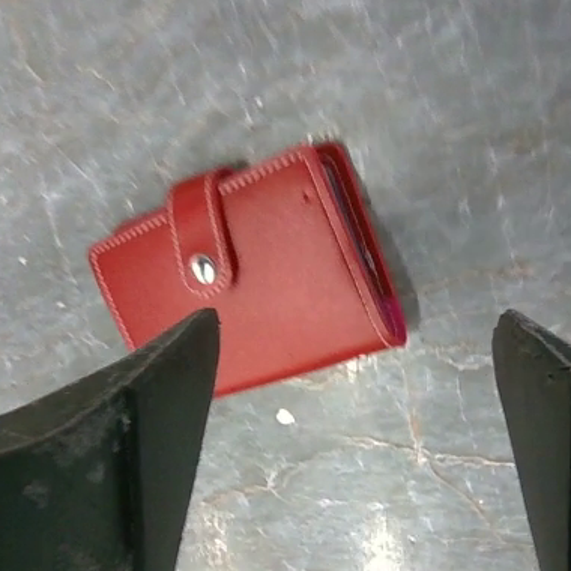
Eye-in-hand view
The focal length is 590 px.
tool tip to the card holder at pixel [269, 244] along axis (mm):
49
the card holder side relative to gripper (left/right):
left
